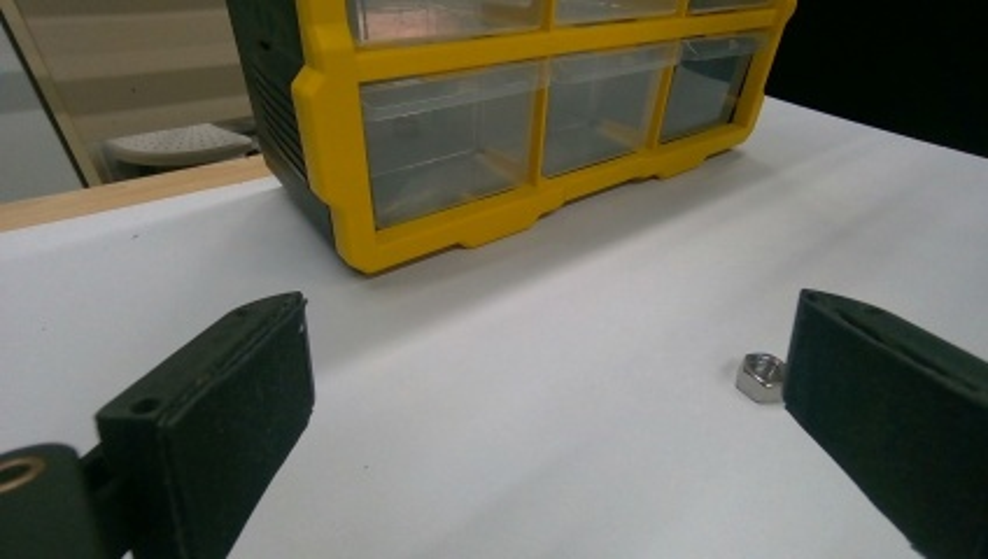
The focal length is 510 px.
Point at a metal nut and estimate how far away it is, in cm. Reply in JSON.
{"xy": [763, 366], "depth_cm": 22.9}
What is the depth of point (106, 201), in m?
0.354
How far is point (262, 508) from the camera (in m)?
0.178
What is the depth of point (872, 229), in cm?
35.8
